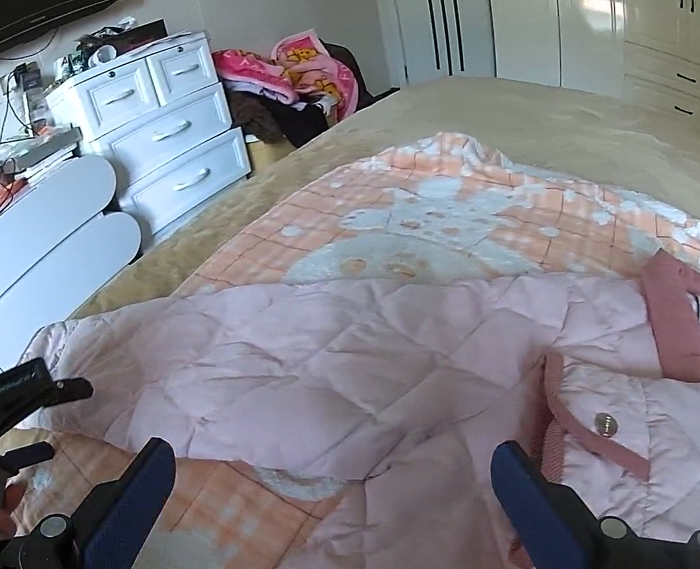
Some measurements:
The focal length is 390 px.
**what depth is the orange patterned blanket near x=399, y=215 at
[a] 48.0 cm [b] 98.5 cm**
a

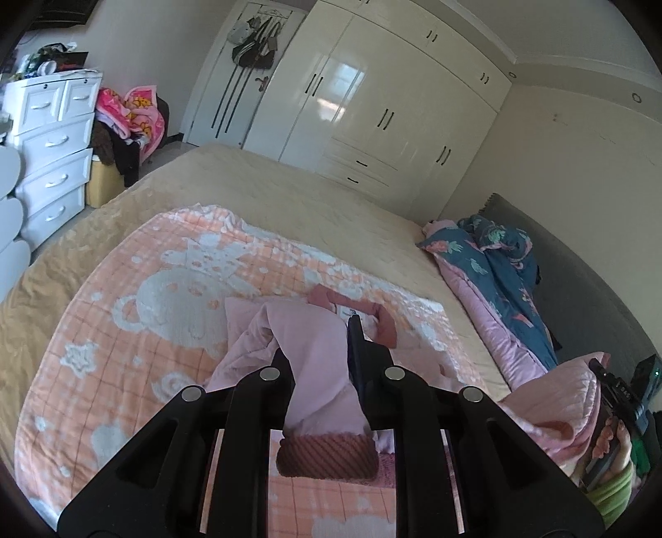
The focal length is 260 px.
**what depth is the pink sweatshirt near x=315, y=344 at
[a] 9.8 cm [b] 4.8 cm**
a

